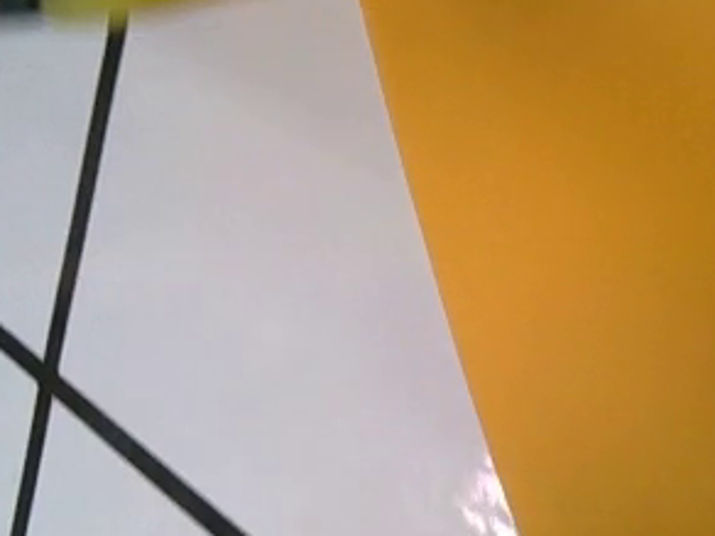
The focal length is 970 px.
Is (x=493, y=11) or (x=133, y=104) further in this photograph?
(x=133, y=104)

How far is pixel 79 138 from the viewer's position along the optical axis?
5.52 inches

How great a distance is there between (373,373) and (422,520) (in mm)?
17

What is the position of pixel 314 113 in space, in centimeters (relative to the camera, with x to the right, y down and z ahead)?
(-0.4, -1.7, 11.0)

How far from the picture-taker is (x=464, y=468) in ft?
0.32

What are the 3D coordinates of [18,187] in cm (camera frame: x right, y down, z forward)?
(-4.8, -1.1, 15.1)

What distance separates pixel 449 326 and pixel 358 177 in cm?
1.9

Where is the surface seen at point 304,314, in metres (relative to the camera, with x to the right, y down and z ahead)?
(-0.006, 0.005, 0.112)

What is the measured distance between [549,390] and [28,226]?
9.0 cm

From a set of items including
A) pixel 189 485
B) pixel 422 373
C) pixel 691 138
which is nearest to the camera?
pixel 691 138

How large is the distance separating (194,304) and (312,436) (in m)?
0.03

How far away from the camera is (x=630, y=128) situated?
83 millimetres

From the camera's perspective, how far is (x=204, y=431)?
12.4 centimetres

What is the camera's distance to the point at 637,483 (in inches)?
3.25

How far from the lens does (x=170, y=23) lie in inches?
4.96

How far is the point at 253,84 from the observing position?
116 mm

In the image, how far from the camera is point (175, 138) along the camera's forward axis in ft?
0.41

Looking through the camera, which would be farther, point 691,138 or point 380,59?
point 380,59

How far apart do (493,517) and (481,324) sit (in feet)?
0.06

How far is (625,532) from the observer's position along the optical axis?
8.3 cm

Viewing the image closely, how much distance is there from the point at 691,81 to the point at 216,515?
78 millimetres

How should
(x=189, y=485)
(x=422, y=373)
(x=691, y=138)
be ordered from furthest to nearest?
(x=189, y=485) > (x=422, y=373) > (x=691, y=138)

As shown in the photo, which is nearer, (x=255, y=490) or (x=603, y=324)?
(x=603, y=324)
